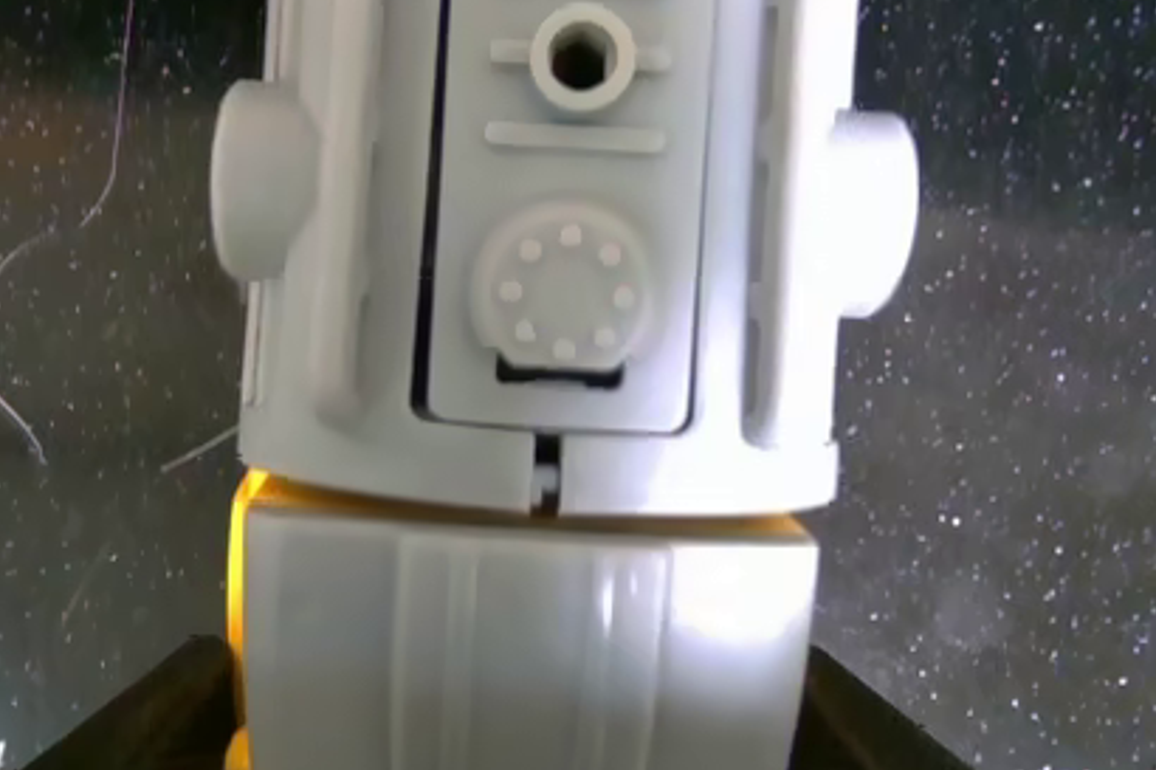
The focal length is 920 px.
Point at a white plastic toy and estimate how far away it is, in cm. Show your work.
Pixel: (539, 339)
Opposite edges: (243, 404), (830, 404)
Apparent size = 830 - 243 = 587 px
Real size ≈ 4.7 cm
Distance = focal length × real size / apparent size = 920 × 4.7 / 587 = 7.4 cm
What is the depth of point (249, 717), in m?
0.076
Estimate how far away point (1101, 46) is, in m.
0.128
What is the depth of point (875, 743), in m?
0.070
